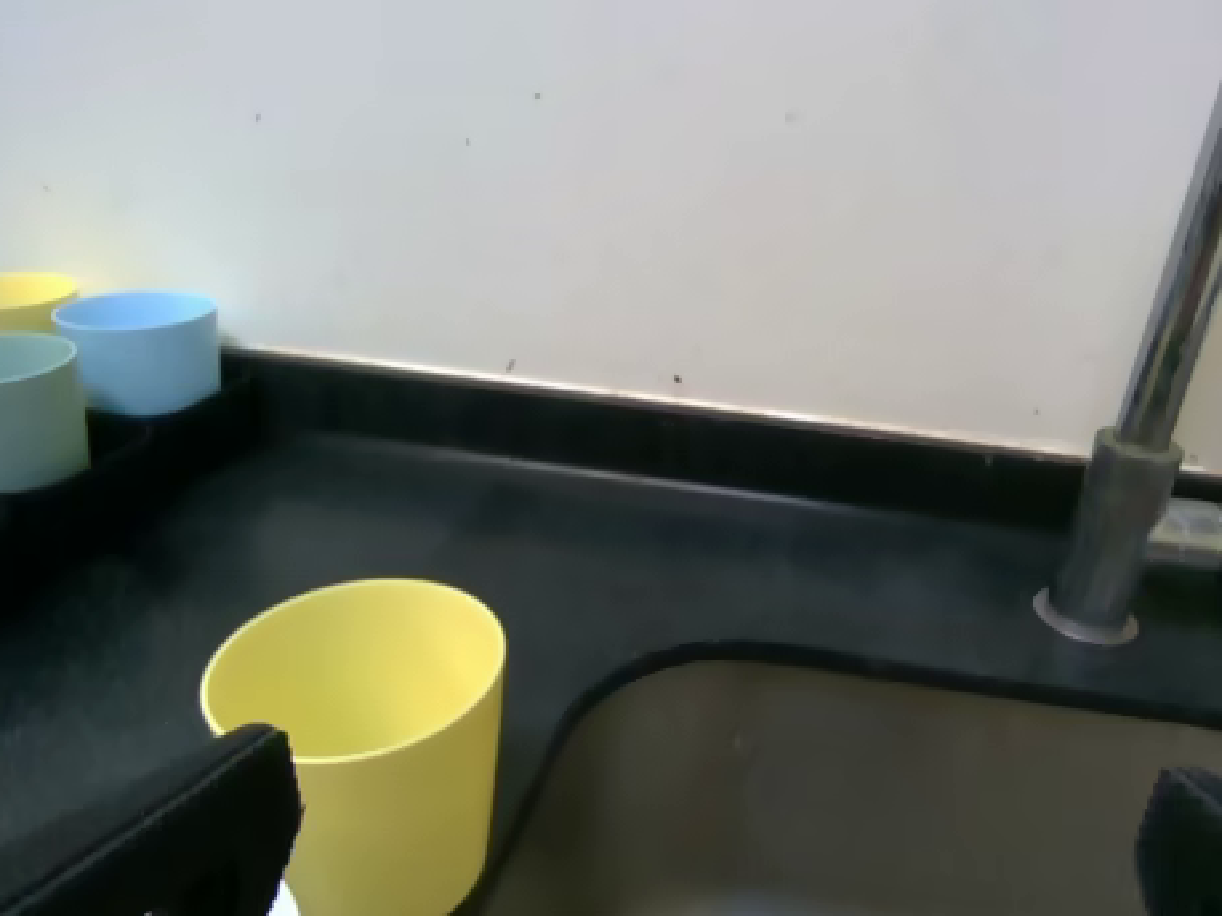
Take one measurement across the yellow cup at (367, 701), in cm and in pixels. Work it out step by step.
Physical size ≈ 9.3 cm
Edge pixels: (314, 591), (461, 898)
Size in the image = √((461 - 314)² + (898 - 591)²) = 340 px
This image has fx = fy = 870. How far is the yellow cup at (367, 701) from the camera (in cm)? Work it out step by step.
Distance = focal length · physical size / size in the image = 870 · 9.3 / 340 = 23.8 cm
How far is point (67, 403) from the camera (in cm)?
36.8
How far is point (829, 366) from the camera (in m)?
0.449
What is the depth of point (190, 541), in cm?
39.6
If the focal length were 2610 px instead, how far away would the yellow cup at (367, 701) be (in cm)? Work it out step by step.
Distance = focal length · physical size / size in the image = 2610 · 9.3 / 340 = 71.4 cm
